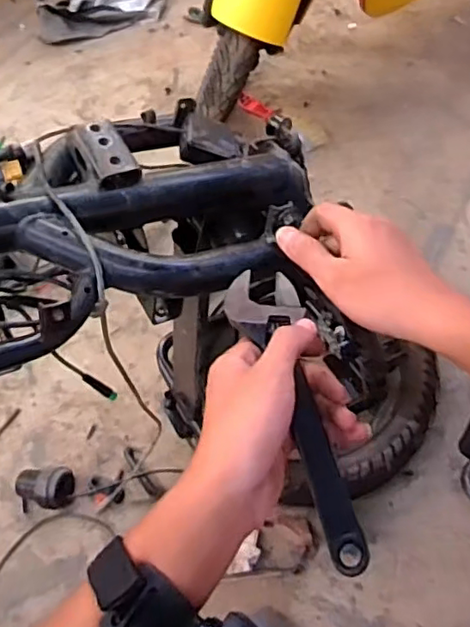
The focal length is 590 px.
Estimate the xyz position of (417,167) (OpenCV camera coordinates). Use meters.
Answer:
(0.342, -0.277, 1.087)

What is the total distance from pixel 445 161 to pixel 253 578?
0.78 metres

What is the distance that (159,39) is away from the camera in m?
1.38

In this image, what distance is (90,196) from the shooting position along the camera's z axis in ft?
1.47

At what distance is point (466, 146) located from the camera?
1.11 metres

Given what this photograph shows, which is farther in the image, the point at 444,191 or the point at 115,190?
the point at 444,191

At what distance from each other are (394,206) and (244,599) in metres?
0.65

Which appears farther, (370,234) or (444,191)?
(444,191)

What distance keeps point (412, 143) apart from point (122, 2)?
87.9cm

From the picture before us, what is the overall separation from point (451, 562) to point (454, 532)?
33 millimetres

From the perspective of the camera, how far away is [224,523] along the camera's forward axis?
1.115 feet

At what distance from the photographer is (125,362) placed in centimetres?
93.2

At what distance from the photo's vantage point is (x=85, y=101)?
1.30 meters

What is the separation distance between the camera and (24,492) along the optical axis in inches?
32.26

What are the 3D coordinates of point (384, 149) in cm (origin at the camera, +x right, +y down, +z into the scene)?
(29.1, -32.2, 112.0)

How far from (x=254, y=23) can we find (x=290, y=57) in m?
0.44

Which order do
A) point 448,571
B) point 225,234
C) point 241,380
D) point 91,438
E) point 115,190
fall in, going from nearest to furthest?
1. point 241,380
2. point 115,190
3. point 225,234
4. point 448,571
5. point 91,438

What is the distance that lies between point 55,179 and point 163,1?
4.066 ft

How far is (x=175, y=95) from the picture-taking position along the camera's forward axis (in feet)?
4.20

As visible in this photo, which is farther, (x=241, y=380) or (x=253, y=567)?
(x=253, y=567)

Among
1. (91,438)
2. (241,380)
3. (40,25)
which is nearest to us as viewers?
(241,380)

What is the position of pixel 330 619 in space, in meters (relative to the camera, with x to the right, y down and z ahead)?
(0.108, 0.338, 0.734)

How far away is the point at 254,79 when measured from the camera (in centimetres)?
126.5
